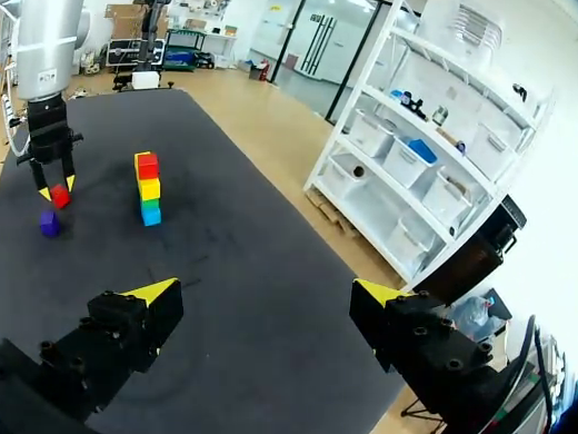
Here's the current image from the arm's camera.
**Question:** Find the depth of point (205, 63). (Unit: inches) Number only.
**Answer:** 130.0

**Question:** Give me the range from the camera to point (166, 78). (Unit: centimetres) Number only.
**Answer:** 255.5

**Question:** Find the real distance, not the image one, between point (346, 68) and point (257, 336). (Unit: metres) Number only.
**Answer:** 3.542

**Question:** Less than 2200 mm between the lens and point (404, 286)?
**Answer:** Yes.

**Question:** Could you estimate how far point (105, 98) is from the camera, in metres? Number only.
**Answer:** 0.565

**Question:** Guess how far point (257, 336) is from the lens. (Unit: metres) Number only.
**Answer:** 0.313

